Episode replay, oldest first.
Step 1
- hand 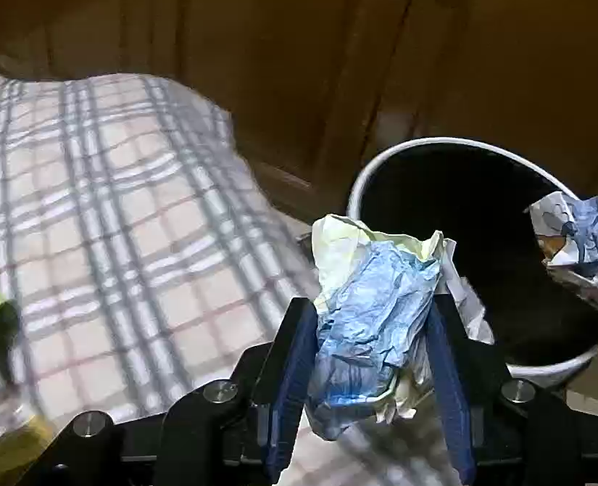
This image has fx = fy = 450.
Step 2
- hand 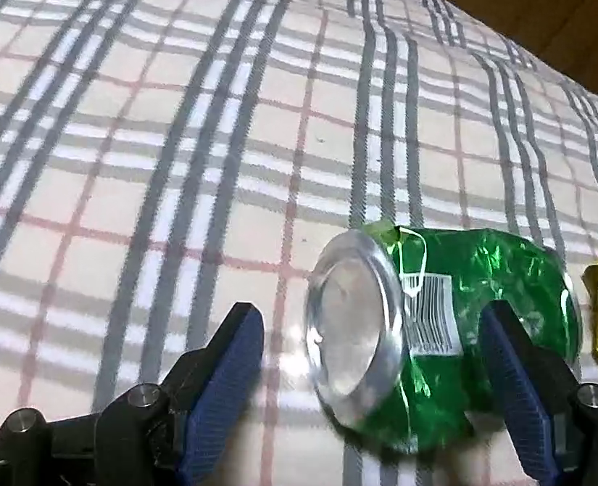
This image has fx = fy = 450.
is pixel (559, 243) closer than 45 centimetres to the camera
yes
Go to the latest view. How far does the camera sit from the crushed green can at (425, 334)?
Around 12.4 centimetres.
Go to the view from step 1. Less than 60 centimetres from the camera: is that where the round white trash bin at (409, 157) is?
yes
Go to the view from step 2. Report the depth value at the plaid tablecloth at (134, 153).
That's 16.5 centimetres.
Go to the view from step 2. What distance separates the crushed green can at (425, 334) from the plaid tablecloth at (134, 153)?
About 12.4 centimetres, straight-line.
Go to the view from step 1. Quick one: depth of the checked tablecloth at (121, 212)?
Close to 26.6 centimetres.
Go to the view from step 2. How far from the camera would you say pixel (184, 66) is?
Approximately 19.1 centimetres.
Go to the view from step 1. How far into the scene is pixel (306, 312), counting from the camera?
I'd estimate 11.3 centimetres.
